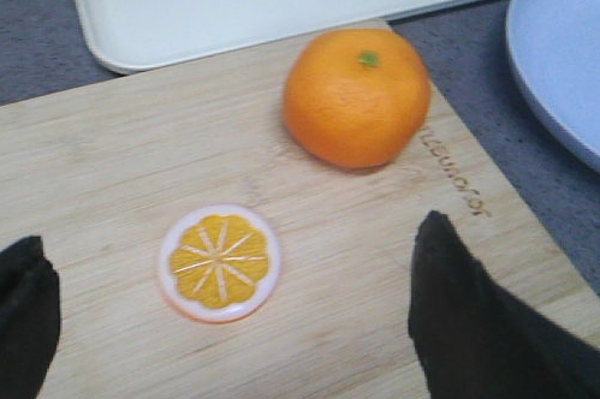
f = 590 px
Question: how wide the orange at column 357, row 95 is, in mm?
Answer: About 72 mm

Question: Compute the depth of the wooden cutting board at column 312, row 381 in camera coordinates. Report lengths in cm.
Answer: About 24.5 cm

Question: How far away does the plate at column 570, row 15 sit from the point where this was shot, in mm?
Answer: About 404 mm

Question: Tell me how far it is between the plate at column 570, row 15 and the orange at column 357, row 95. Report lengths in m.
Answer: About 0.220 m

